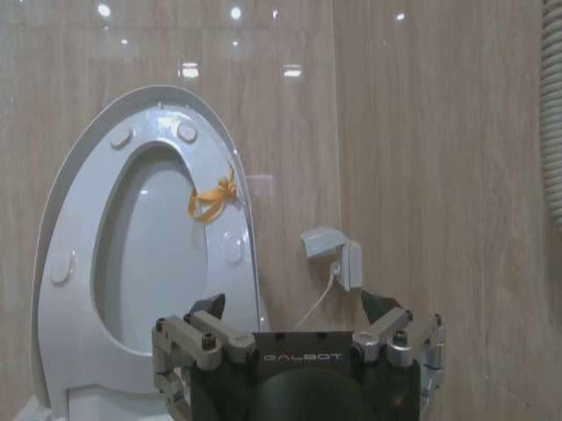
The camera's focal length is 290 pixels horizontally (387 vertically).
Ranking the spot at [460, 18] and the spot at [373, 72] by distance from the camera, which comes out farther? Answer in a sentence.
That's the spot at [373, 72].

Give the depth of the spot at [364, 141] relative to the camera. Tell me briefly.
Somewhere near 0.691 meters.

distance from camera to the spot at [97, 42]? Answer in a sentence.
It's roughly 0.785 meters from the lens.

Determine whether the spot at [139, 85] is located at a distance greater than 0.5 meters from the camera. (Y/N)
Y

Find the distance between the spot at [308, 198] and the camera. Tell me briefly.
Estimated at 0.867 meters.

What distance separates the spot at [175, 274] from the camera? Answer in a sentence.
I'd estimate 0.559 meters.

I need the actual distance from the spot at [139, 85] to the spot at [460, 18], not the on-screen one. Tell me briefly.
Just about 0.780 meters.

